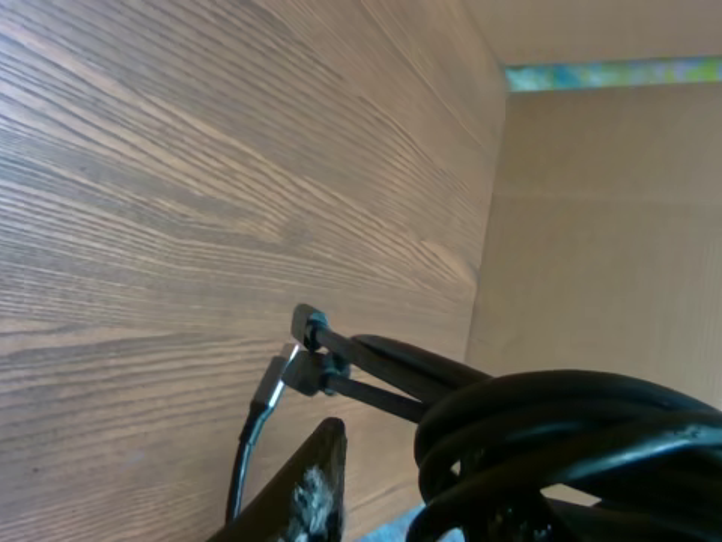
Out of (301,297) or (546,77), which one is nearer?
(301,297)

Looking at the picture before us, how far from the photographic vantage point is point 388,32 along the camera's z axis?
1.924 ft

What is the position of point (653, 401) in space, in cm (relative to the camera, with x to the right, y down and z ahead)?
(5.5, 2.4, 8.6)

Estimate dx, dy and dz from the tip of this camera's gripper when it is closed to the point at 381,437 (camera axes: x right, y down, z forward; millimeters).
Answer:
(21, 200, 594)

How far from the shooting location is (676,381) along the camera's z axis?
71.6 cm

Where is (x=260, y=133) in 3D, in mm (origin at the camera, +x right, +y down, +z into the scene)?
(-88, -122, 445)

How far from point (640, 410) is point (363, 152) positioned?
1.694 ft

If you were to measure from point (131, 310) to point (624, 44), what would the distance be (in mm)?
815

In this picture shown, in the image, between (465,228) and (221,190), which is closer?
(221,190)

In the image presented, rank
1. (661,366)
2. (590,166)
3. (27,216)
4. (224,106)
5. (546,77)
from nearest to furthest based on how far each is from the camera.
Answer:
1. (27,216)
2. (224,106)
3. (661,366)
4. (590,166)
5. (546,77)

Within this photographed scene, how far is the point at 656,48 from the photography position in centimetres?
75.0

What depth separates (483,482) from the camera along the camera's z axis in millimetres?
75

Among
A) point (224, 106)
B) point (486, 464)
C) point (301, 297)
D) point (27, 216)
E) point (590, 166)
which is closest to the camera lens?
point (486, 464)

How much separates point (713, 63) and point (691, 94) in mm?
54

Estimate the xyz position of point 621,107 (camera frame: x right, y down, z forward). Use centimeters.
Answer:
(47.0, -29.5, 83.4)

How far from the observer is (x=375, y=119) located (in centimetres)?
58.5

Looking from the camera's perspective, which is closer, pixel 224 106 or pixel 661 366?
pixel 224 106

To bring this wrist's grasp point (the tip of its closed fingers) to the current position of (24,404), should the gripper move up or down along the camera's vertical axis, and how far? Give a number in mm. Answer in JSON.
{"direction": "down", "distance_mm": 48}

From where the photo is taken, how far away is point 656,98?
80.4cm

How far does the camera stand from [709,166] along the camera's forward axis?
0.739 metres

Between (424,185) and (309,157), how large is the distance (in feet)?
0.839

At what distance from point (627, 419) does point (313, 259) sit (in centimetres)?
45.2

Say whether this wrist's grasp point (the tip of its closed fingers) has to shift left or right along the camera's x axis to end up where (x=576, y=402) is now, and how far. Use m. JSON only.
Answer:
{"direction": "right", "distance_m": 0.032}

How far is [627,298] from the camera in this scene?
2.543 ft

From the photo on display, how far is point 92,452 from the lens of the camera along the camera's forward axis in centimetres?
35.6

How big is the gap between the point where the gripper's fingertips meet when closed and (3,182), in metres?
0.302

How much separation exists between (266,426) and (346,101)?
1.149 ft
